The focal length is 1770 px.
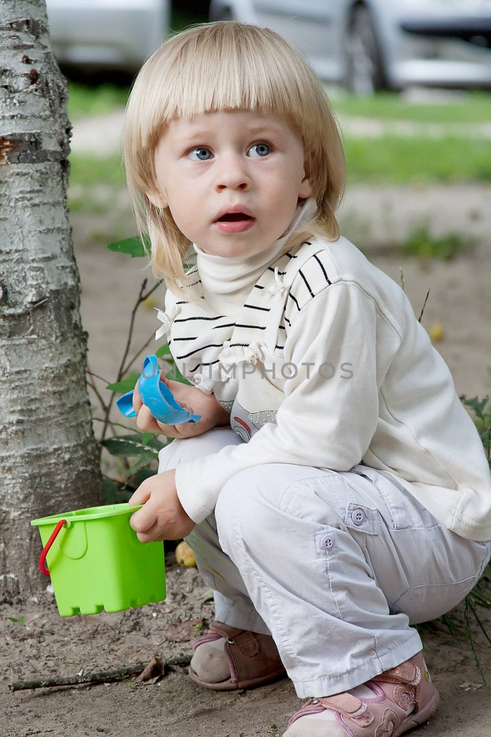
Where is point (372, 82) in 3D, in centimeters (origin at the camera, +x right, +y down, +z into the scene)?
(154, -345, 2131)

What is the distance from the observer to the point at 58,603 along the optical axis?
3.44 m

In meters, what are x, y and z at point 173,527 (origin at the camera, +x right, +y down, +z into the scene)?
(-0.13, 0.29, 3.25)

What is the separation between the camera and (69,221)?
13.8 feet

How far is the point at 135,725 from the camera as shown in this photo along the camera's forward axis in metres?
3.37

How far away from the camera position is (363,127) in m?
17.0

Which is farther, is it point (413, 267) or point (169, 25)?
point (169, 25)

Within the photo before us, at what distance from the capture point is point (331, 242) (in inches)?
125

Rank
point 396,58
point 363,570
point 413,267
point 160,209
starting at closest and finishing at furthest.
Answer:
point 363,570 → point 160,209 → point 413,267 → point 396,58

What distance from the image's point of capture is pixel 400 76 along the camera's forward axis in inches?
834

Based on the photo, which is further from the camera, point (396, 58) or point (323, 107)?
point (396, 58)

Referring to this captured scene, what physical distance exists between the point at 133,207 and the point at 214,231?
0.45m

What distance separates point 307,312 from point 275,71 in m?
0.45

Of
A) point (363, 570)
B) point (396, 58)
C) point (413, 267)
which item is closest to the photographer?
point (363, 570)

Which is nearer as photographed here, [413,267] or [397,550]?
[397,550]

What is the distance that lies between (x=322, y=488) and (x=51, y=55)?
4.84 feet

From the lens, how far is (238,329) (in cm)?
337

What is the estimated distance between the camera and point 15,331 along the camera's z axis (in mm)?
4039

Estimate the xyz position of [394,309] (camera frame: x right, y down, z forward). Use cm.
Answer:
(27, -11, 320)

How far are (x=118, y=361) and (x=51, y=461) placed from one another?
292 centimetres

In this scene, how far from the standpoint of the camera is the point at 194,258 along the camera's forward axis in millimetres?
3775

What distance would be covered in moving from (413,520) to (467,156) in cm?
1157

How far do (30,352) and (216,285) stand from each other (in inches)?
29.9
